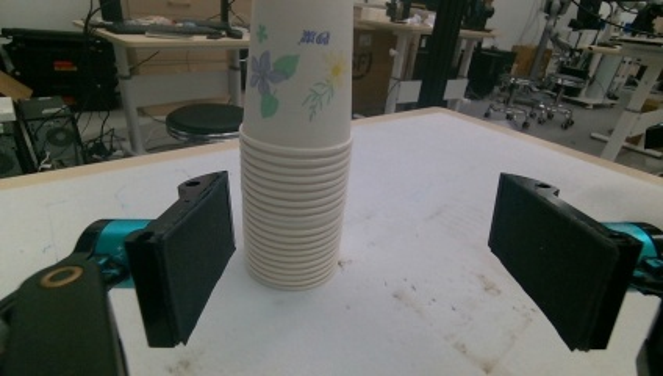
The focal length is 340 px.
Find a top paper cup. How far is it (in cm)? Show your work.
Pixel: (297, 101)
Endpoints: (247, 72), (350, 74)
Apparent span = √((350 - 247)² + (74 - 72)²) = 103 px
Real span ≈ 5.6 cm
Distance from the camera = focal length · real span / apparent span = 340 · 5.6 / 103 = 18.5 cm
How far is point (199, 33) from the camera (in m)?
1.450
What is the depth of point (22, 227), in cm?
26.8
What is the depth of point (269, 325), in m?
0.212
